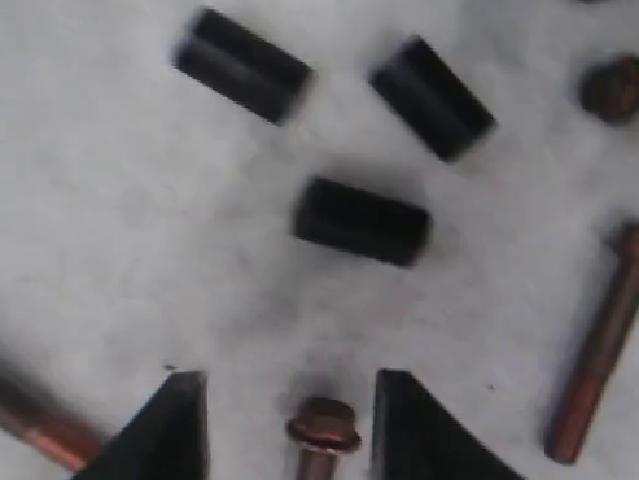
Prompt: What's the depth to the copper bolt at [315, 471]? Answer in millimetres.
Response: ~174 mm

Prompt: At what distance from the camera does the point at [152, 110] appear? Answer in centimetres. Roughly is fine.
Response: ~17 cm

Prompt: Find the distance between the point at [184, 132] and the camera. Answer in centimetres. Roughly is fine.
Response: ~18 cm

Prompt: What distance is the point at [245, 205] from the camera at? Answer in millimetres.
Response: ~180 mm

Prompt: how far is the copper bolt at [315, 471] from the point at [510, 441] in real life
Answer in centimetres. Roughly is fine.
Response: ~6 cm

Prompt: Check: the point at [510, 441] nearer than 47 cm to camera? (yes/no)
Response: yes

